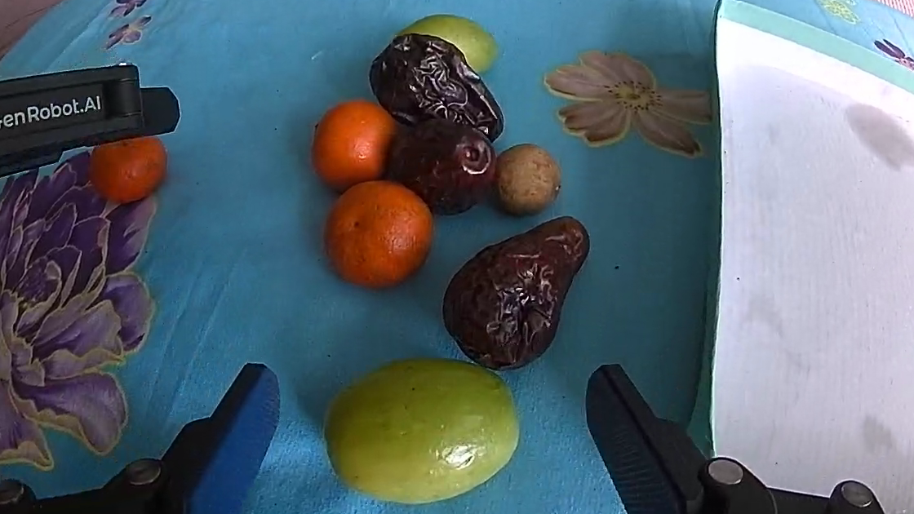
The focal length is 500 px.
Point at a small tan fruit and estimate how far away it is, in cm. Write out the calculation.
Location: (527, 179)
Opposite edges: (528, 144), (528, 214)
Size in the image = 214 − 144 = 70 px
True size ≈ 2.4 cm
Depth = focal length × true size / size in the image = 500 × 2.4 / 70 = 17.1 cm
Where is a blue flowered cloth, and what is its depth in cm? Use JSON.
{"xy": [268, 23], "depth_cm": 28.0}
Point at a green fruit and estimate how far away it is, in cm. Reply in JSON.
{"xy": [423, 431], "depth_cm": 11.2}
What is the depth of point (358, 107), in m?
0.180
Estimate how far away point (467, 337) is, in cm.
13.5
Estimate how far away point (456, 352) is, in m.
0.152
